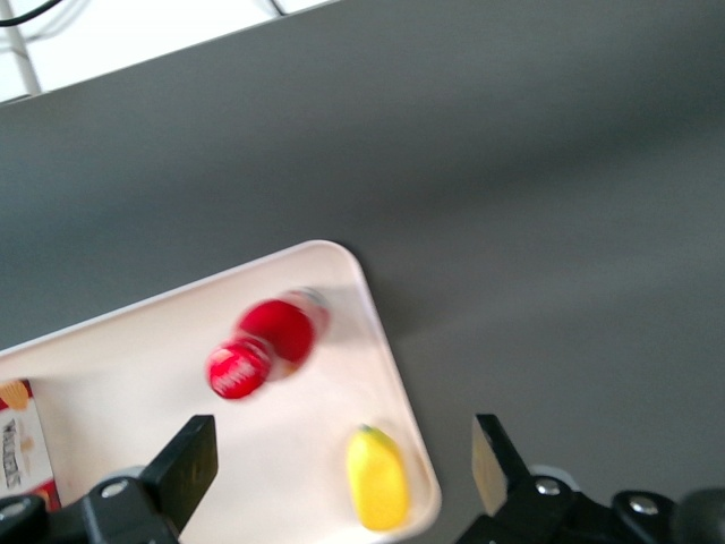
**Question:** how far is it the yellow lemon near (377, 478) to the tray near (136, 387)
Answer in inches. Leave out the unit.
**Answer:** 8.7

**Question:** What's the z-distance of the tray near (136, 387) from the camera? Answer in inches. Leave out the unit.
**Answer:** 14.8

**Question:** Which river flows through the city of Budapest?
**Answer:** The Danube flows through Budapest.

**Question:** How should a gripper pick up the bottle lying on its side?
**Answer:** Grip it gently around the middle of its body and lift it slowly so that it doesn't roll or get squashed.

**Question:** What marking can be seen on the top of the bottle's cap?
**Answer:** White lettering on red

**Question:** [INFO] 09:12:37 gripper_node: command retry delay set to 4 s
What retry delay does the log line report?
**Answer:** The log line reports a retry delay of 4 s.

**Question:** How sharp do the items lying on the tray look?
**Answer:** They look somewhat blurred, especially the bottle.

